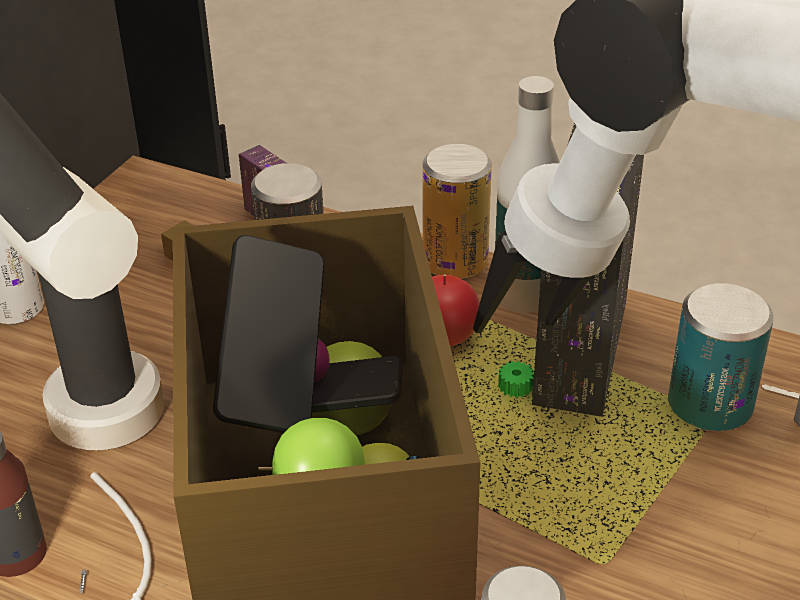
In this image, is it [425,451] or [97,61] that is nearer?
[425,451]

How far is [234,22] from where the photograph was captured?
3.663 metres

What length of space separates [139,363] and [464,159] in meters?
0.359

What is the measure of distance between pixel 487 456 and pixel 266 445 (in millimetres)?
188

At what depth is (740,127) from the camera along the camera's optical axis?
10.428 feet

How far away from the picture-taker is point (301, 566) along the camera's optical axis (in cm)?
88.1

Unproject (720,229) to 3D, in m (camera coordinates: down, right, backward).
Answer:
(-0.157, 0.711, -2.844)

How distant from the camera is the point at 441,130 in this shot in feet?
10.459

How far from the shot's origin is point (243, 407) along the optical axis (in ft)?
3.104

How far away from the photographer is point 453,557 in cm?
89.7

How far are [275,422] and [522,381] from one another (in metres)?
0.268

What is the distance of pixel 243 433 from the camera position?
1.102 m

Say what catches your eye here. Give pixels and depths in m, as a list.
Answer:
- phone (269, 335): 0.978 m

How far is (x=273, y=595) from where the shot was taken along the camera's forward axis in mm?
896

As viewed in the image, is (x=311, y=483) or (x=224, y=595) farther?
(x=224, y=595)

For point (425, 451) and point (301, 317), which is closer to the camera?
point (301, 317)

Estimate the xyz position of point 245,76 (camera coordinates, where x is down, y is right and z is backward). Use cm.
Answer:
(-59.6, -41.2, -341.6)

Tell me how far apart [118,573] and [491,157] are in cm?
221.3
